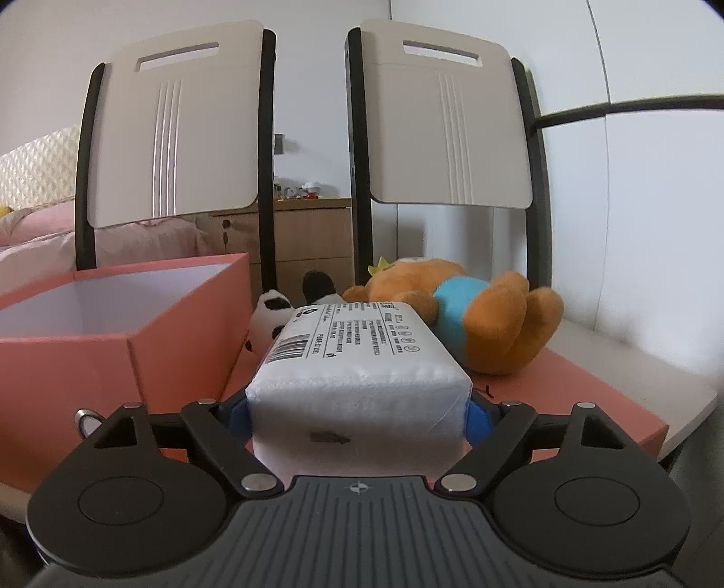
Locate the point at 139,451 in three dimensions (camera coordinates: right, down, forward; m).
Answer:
(-0.052, 0.035, 0.063)

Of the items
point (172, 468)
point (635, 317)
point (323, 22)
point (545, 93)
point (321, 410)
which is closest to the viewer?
point (172, 468)

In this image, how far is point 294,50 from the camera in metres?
1.111

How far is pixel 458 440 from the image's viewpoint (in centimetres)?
11.4

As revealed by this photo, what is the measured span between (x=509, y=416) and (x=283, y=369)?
77 mm

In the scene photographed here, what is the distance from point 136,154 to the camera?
394 millimetres

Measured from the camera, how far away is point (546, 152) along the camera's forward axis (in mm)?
499

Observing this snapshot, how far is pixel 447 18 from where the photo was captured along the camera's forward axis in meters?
0.714

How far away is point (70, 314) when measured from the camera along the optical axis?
348mm

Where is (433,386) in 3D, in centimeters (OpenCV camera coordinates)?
(2.4, 2.7, 10.9)

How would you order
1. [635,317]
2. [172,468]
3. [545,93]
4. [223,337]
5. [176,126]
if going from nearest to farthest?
[172,468] < [223,337] < [635,317] < [176,126] < [545,93]

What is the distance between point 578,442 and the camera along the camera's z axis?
68mm

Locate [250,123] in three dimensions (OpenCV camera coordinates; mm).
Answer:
(-158, -261, 420)

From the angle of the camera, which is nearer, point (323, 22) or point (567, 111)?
point (567, 111)

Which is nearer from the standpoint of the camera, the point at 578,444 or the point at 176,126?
the point at 578,444

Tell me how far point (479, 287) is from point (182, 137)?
44.9cm

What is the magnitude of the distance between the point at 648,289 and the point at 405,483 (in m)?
0.469

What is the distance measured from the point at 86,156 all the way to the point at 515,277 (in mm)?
627

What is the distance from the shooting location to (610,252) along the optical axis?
1.302 feet

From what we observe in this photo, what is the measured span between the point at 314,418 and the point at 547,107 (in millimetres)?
643

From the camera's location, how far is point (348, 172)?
1.296m

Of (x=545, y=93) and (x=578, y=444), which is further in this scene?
(x=545, y=93)

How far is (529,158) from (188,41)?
24.13 inches
